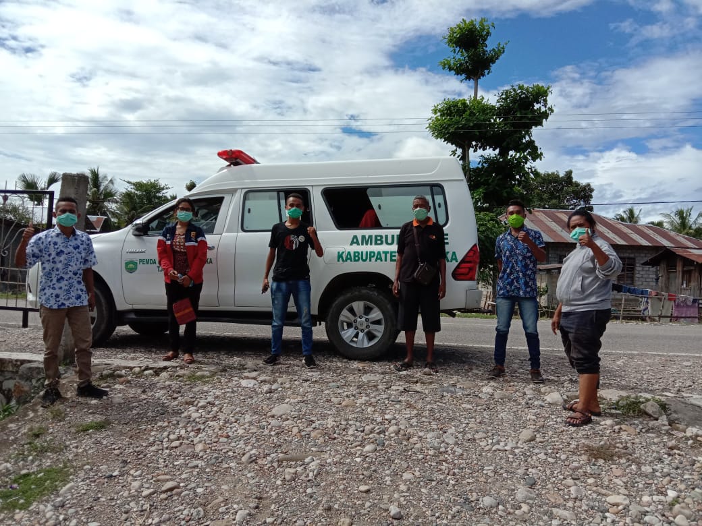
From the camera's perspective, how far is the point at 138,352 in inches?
251

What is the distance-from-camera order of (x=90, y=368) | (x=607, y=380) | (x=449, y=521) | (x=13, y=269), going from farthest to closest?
(x=13, y=269)
(x=607, y=380)
(x=90, y=368)
(x=449, y=521)

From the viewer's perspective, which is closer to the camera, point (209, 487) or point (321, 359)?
point (209, 487)

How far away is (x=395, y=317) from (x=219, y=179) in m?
2.62

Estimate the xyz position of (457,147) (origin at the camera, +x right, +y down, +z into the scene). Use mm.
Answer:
(3247, -3513, 16156)

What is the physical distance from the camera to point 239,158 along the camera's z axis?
20.7 ft

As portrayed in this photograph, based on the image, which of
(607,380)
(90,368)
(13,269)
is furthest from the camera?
(13,269)

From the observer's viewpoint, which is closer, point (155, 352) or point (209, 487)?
point (209, 487)

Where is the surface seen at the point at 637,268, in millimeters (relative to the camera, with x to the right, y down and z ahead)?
(15557, 275, 28906)

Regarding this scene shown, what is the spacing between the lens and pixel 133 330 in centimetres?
792

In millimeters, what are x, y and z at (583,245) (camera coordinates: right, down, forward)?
(1673, -129, 3830)

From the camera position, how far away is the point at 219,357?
6160 millimetres

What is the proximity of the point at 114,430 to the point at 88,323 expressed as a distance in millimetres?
1123

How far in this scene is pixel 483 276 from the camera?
611 inches

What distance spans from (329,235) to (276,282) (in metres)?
0.85

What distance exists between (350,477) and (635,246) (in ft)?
96.6

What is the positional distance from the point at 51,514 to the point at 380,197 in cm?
412

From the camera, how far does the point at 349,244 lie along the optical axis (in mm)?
5832

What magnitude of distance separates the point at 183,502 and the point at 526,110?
50.2 feet

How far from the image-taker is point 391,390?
4.72 m

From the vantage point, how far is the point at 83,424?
13.3 feet

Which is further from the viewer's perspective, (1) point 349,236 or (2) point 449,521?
(1) point 349,236

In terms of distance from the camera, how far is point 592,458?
346 cm
